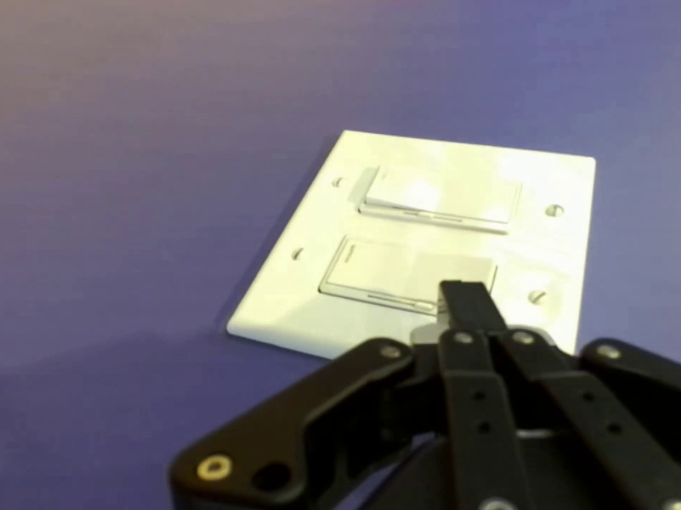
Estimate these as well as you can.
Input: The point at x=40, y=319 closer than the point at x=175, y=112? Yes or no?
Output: Yes
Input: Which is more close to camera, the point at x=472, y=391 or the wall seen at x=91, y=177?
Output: The point at x=472, y=391
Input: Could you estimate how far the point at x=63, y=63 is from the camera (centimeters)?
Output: Around 38.3 cm
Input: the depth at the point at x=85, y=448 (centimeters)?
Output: Around 18.4 cm
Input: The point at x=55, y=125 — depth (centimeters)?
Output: Around 32.7 cm
